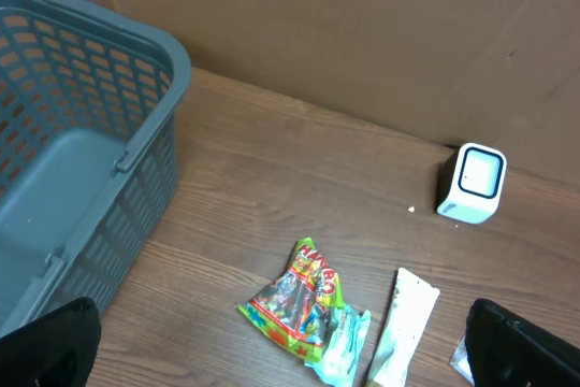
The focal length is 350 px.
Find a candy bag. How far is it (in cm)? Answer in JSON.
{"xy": [288, 310], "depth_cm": 51.8}
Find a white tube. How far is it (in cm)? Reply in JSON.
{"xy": [414, 297], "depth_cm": 57.2}
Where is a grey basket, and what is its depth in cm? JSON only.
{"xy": [60, 76], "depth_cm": 51.3}
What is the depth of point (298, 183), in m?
0.652
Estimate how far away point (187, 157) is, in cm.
64.5
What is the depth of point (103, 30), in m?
0.409
